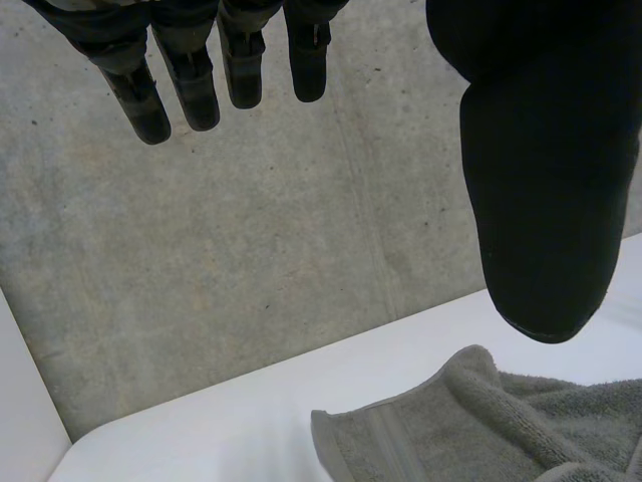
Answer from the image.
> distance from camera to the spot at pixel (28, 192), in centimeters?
The spot at pixel (28, 192) sits about 56.7 cm away.
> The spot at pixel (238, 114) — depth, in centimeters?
Looks like 60.8 cm.
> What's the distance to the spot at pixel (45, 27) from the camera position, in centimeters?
Approximately 54.3 cm.
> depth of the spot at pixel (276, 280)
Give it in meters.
0.659 m.
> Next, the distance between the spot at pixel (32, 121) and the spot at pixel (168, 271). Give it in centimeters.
Estimated: 28.4 cm.
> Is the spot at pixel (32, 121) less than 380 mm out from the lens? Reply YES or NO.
NO
